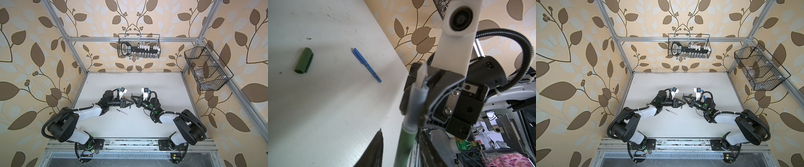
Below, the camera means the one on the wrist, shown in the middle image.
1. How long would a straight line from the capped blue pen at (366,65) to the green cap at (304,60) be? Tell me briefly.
My estimate is 16 cm.
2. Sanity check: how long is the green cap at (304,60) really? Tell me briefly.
Somewhere around 6 cm.
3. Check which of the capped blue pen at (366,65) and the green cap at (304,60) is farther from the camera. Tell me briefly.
It would be the capped blue pen.
